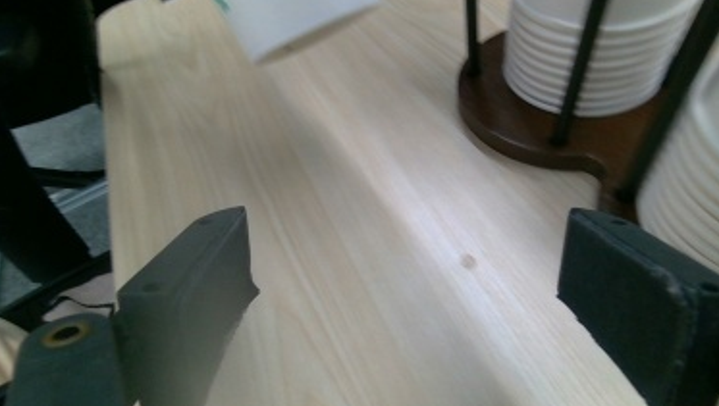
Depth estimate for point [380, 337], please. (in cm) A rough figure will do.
Around 16 centimetres.
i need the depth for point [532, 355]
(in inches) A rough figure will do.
About 6 inches.
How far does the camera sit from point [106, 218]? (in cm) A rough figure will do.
It's 121 centimetres away.
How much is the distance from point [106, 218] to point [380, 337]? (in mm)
1277 millimetres
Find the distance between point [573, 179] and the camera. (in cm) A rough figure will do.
Estimated at 19 centimetres.
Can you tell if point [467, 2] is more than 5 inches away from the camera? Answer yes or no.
yes
